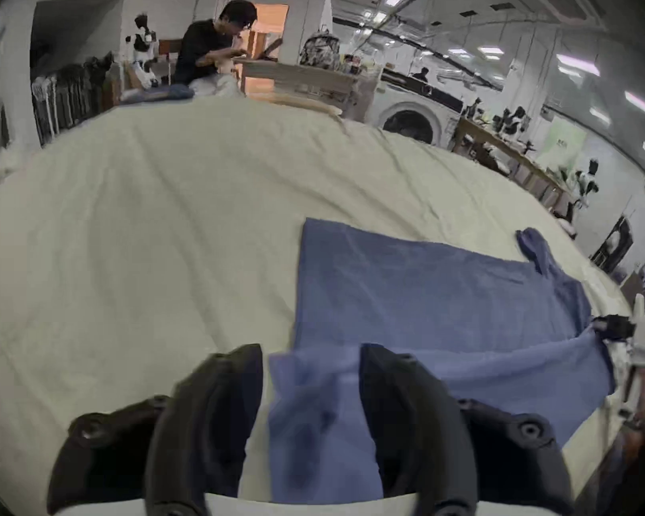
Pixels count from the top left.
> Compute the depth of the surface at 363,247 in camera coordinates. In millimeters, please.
247 mm
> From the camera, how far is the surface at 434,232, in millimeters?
314 mm
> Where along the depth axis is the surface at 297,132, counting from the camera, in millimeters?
475 mm
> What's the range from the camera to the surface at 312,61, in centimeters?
110.9 cm
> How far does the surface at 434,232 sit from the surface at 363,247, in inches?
5.6 in
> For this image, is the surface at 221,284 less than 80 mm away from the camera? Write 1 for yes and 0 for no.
0
